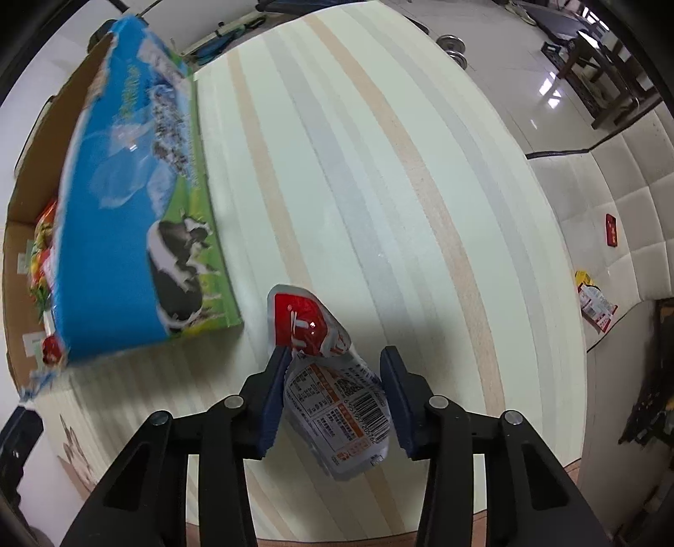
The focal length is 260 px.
* **striped cloth position in the image:** x=379, y=168
* **the spot at x=361, y=140 / the spot at x=373, y=152 distance:** 12 millimetres
* **depth at the red-and-white snack packet seen at x=333, y=379:** 108 millimetres
* **the spot at x=458, y=133 z-depth:** 138 millimetres
